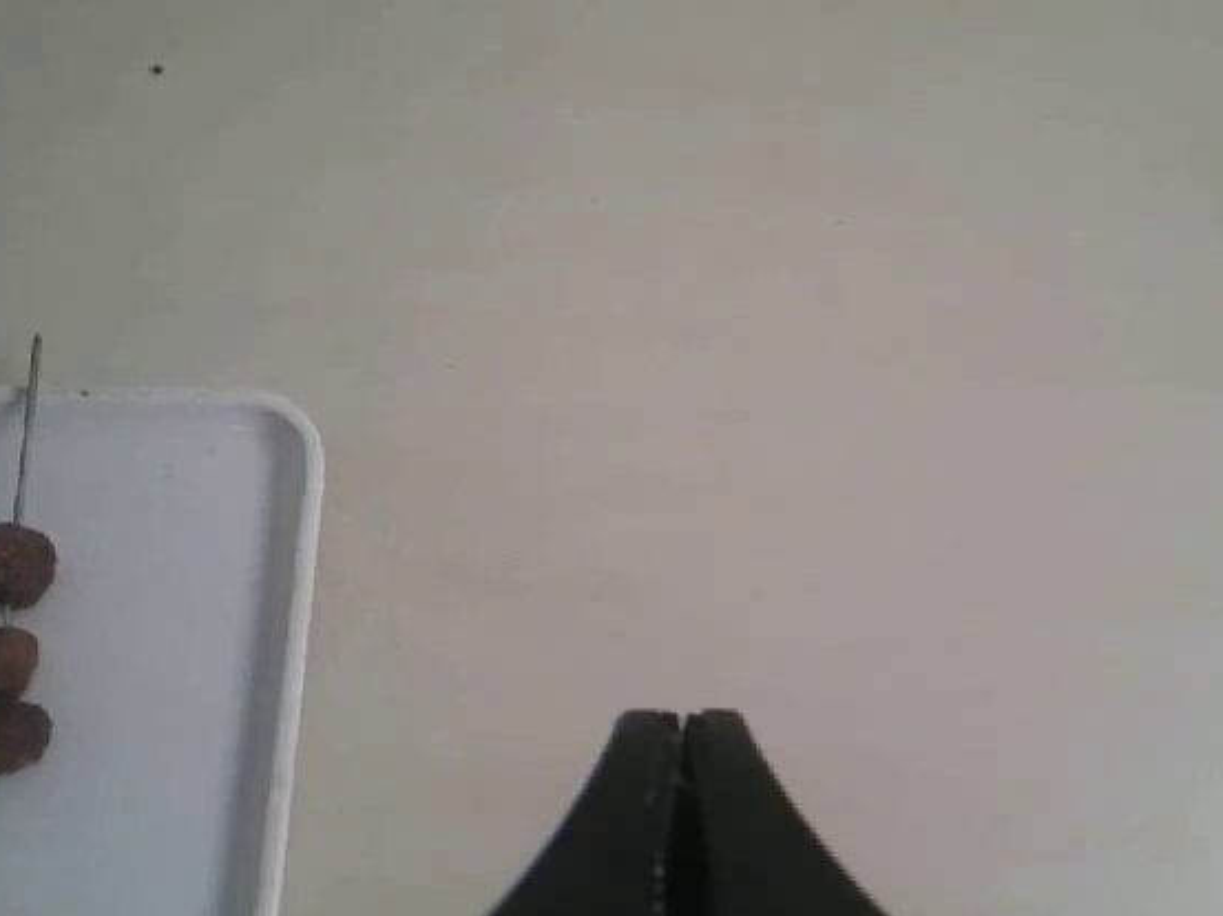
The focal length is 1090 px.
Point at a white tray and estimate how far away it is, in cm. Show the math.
Position in the image: (131, 886)
Endpoints: (55, 721), (292, 747)
Span in the image = sqrt((292 - 55)**2 + (747 - 721)**2) = 238 px
Real span ~ 7.7 cm
Distance = focal length * real span / span in the image = 1090 * 7.7 / 238 = 35.3 cm
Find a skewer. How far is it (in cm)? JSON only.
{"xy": [32, 381], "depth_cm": 40.4}
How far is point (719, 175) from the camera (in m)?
0.49
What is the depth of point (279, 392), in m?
0.42
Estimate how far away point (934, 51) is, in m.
0.54
